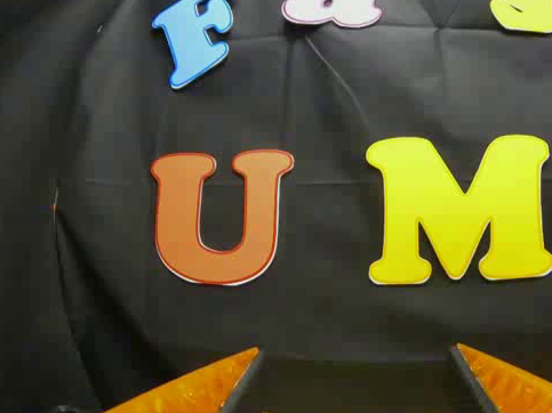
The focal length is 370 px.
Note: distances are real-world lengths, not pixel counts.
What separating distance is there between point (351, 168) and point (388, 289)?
0.231 metres

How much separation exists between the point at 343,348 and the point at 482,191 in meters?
0.365

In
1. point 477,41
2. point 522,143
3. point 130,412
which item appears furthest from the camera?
point 477,41

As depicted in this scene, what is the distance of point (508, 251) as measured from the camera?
0.476 metres

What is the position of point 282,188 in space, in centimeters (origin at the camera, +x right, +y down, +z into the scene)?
(1.1, -3.3, 61.0)

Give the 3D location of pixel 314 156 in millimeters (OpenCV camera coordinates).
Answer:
(65, -97, 613)

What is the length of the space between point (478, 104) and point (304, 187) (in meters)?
0.360

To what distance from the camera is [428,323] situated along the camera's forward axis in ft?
1.617

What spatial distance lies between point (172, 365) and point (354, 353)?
0.340 metres

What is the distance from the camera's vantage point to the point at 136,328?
2.034 ft

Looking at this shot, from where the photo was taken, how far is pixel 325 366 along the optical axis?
52.6cm

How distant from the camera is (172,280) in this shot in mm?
621

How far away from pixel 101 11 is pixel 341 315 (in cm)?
107.8

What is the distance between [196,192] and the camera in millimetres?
649

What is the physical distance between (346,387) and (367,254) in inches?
10.03

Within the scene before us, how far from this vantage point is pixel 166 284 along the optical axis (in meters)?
0.621

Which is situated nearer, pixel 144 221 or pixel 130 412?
pixel 130 412

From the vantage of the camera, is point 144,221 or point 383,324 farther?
point 144,221

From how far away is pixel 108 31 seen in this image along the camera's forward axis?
2.690 feet

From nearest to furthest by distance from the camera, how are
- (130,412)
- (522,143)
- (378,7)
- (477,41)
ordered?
(130,412) → (522,143) → (477,41) → (378,7)

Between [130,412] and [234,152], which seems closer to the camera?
[130,412]

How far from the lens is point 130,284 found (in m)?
0.630

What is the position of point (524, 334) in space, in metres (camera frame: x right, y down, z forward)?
(0.382, 0.244, 0.446)
